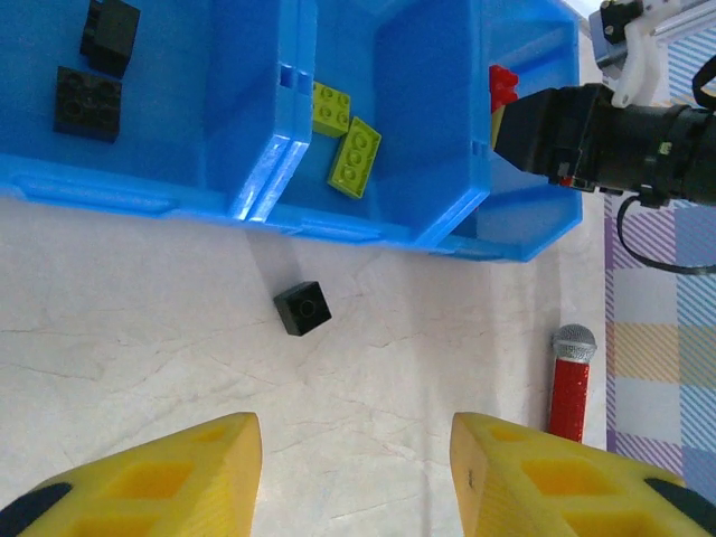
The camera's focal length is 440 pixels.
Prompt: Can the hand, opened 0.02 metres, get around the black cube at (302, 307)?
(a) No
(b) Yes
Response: a

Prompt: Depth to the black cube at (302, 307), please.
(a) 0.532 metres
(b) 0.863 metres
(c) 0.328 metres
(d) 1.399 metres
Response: c

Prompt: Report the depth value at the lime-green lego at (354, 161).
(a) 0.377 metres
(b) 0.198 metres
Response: a

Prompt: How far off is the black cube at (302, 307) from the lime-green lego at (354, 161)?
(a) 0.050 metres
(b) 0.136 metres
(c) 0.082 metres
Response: b

